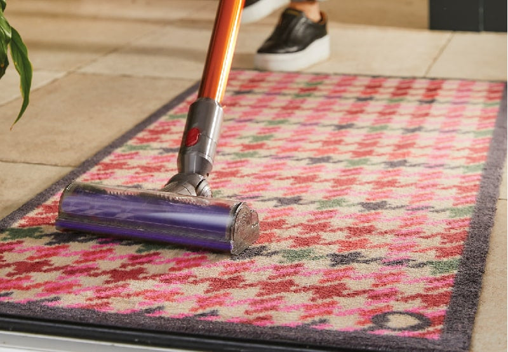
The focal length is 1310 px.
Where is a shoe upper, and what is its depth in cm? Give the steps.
Position in the image: (293, 33)
Edges: (258, 49), (326, 18)
Size in the image = sqrt((326 - 258)**2 + (49 - 18)**2) = 75 px
Physical size ~ 14.8 cm
Distance from the camera = focal length * physical size / size in the image = 1310 * 14.8 / 75 = 258.5 cm
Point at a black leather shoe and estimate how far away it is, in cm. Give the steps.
Position in the image: (294, 43)
Edges: (254, 65), (326, 26)
Size in the image = sqrt((326 - 254)**2 + (65 - 26)**2) = 82 px
Physical size ~ 16.0 cm
Distance from the camera = focal length * physical size / size in the image = 1310 * 16.0 / 82 = 255.6 cm
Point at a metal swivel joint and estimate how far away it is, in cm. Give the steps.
Position in the image: (197, 148)
Edges: (186, 193), (209, 98)
Size in the image = sqrt((209 - 186)**2 + (193 - 98)**2) = 98 px
Physical size ~ 13.3 cm
Distance from the camera = focal length * physical size / size in the image = 1310 * 13.3 / 98 = 177.8 cm
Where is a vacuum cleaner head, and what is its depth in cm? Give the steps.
Position in the image: (158, 216)
Edges: (61, 204), (257, 229)
Size in the image = sqrt((257 - 61)**2 + (229 - 204)**2) = 198 px
Physical size ~ 25.3 cm
Distance from the camera = focal length * physical size / size in the image = 1310 * 25.3 / 198 = 167.4 cm
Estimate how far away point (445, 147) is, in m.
2.072
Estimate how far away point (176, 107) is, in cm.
231.6
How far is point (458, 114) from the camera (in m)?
2.241
